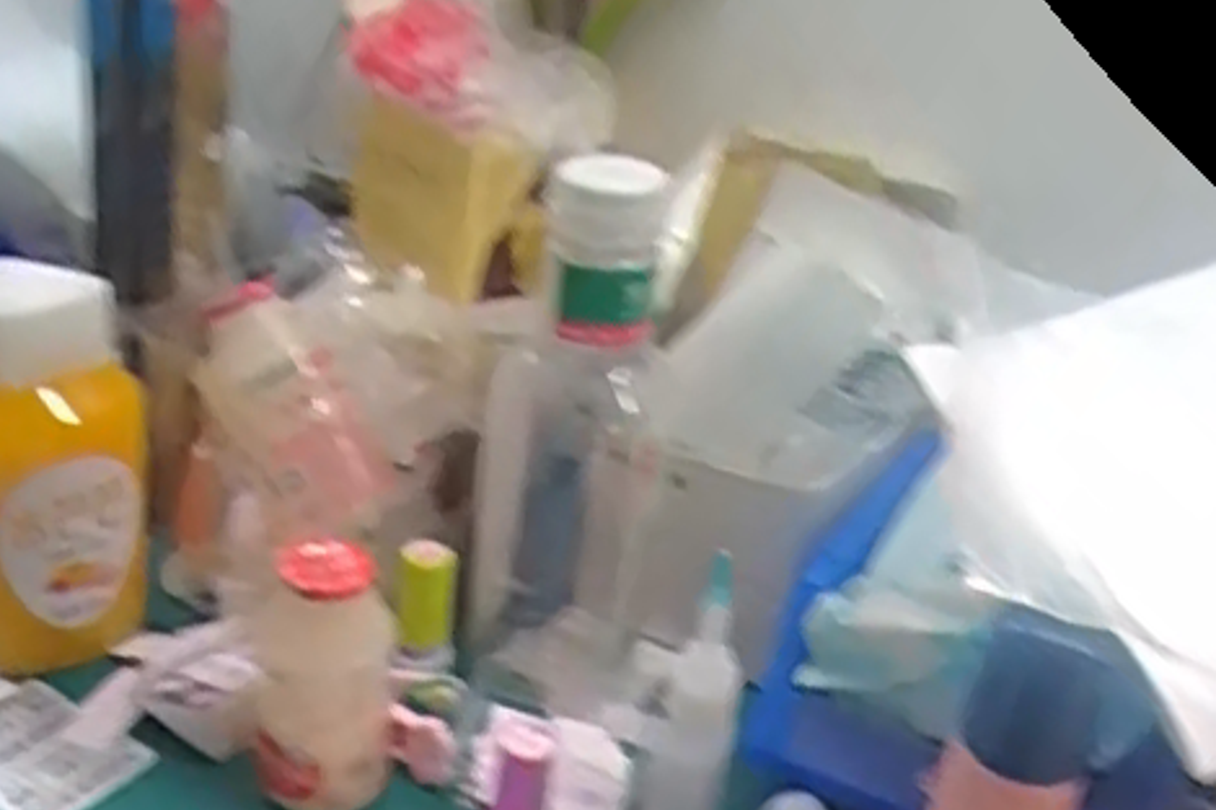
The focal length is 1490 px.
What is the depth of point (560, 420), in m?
0.525
